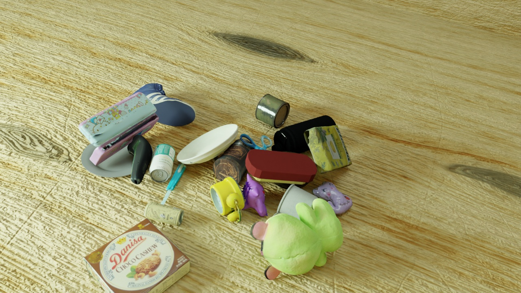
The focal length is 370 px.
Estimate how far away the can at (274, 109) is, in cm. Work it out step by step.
Opposite edges: (257, 103), (286, 118)
Physical span across the view ≈ 10.3 cm
Span in pixels = sqrt((286 - 257)^2 + (118 - 103)^2) = 33 px
Distance from the camera = focal length * physical span / span in pixels = 370 * 10.3 / 33 = 115.5 cm
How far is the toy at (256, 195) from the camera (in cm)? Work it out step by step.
Opposite edges: (247, 173), (266, 215)
Physical span across the view ≈ 10.9 cm
Span in pixels = sqrt((266 - 247)^2 + (215 - 173)^2) = 46 px
Distance from the camera = focal length * physical span / span in pixels = 370 * 10.9 / 46 = 87.7 cm
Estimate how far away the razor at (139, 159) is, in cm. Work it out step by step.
Opposite edges: (134, 136), (140, 183)
Physical span across the view ≈ 12.0 cm
Span in pixels = sqrt((140 - 134)^2 + (183 - 136)^2) = 47 px
Distance from the camera = focal length * physical span / span in pixels = 370 * 12.0 / 47 = 94.5 cm
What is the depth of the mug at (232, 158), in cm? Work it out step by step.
Opposite edges: (242, 142), (218, 180)
Physical span across the view ≈ 11.9 cm
Span in pixels = sqrt((242 - 218)^2 + (180 - 142)^2) = 45 px
Distance from the camera = focal length * physical span / span in pixels = 370 * 11.9 / 45 = 97.8 cm
